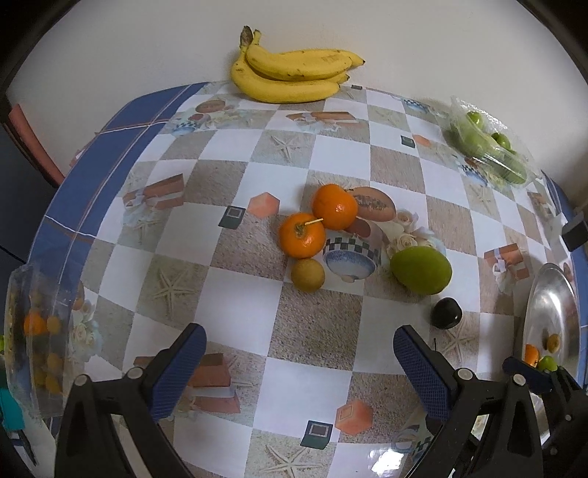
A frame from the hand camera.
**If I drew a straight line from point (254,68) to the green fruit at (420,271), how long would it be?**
About 35 centimeters

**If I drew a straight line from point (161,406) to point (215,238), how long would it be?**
About 16 centimeters

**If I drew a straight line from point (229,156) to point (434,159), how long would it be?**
About 26 centimeters

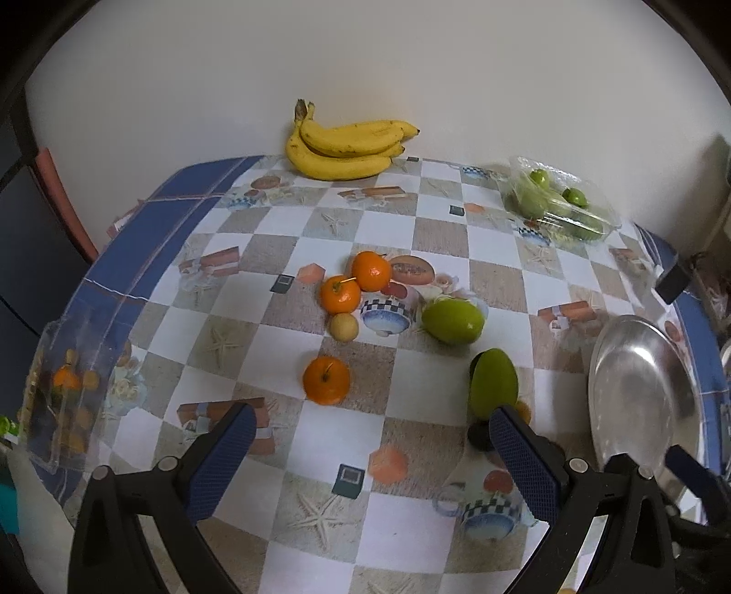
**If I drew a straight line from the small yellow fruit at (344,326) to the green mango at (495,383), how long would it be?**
About 13 centimeters

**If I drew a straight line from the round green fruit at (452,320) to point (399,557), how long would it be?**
About 19 centimeters

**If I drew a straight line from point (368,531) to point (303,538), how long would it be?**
About 5 centimeters

